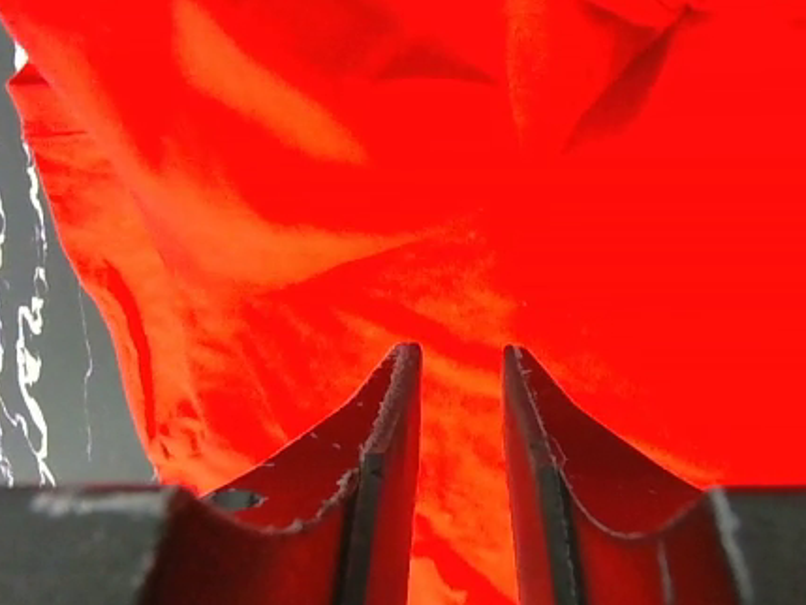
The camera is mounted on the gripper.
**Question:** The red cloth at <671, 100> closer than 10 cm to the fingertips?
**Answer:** Yes

